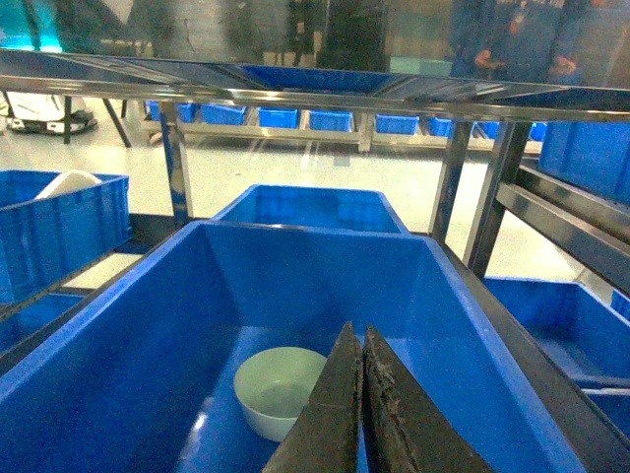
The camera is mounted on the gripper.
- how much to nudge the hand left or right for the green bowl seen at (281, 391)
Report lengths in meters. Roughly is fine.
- 0.06 meters to the left
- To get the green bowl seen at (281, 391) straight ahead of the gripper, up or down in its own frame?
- down
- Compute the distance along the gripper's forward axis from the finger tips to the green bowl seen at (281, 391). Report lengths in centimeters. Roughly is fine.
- 25 centimeters
